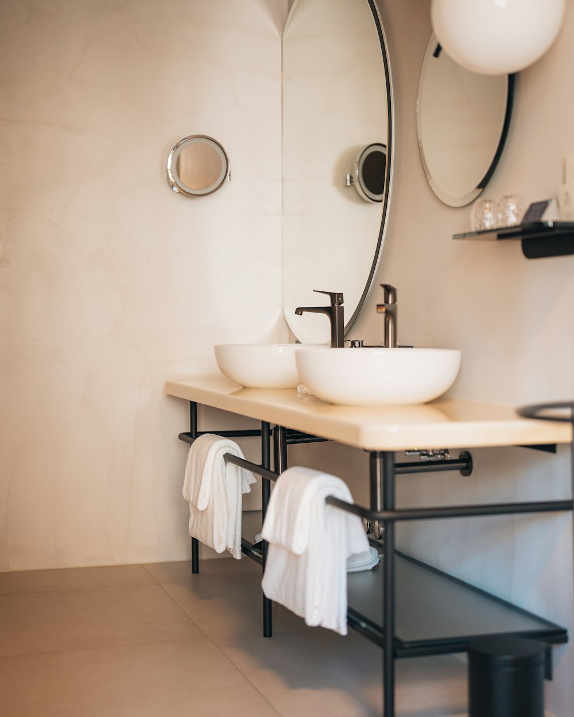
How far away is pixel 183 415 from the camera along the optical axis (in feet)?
10.6

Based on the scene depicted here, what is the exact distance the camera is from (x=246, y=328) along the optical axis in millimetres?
3287

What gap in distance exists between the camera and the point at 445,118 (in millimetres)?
2148

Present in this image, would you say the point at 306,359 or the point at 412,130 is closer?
the point at 306,359

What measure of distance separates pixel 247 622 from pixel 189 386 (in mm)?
809

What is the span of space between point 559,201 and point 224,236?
5.87ft

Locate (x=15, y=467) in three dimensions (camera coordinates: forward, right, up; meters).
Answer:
(3.04, -1.04, -0.42)

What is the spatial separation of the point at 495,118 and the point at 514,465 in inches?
32.7

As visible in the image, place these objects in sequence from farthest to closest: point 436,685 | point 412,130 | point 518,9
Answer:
point 412,130
point 436,685
point 518,9

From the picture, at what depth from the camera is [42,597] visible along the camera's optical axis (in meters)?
2.74

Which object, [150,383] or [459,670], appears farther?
[150,383]

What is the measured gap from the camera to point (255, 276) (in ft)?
10.8

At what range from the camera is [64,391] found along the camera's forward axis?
3.08 m

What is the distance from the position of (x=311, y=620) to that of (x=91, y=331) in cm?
180

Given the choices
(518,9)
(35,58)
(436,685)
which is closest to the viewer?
(518,9)

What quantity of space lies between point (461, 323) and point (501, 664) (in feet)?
2.97

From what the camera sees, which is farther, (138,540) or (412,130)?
(138,540)

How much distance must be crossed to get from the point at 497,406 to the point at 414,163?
2.81ft

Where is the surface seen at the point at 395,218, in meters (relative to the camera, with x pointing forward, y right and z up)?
(2.47, 0.33, 0.43)

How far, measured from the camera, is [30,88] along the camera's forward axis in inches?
119

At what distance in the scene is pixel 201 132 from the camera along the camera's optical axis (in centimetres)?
321

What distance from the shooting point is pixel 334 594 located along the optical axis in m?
1.65

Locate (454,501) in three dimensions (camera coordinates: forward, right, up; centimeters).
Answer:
(216, 45, -39)
